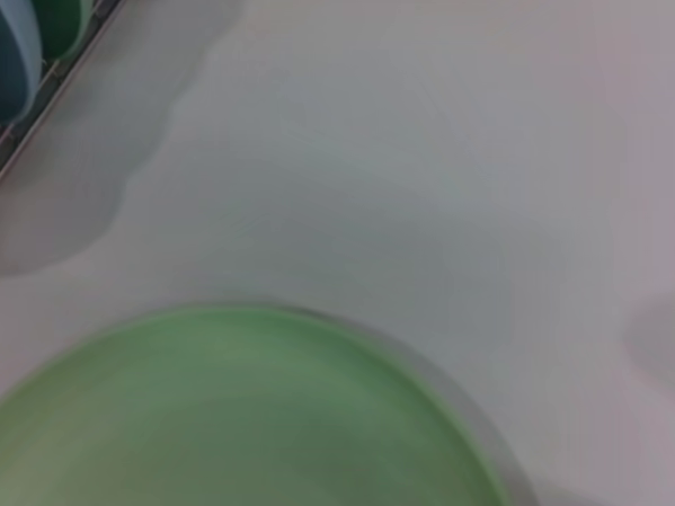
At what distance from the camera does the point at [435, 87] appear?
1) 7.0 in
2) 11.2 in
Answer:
2
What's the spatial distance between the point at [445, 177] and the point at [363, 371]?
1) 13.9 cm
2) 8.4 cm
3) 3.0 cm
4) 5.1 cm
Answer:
2
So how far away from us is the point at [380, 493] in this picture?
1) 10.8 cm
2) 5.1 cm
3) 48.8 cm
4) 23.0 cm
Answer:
4
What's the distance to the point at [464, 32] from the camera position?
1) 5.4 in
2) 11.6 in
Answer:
2
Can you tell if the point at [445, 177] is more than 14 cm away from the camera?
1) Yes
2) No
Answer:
1
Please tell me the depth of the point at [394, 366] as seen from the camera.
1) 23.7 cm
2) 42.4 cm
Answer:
1
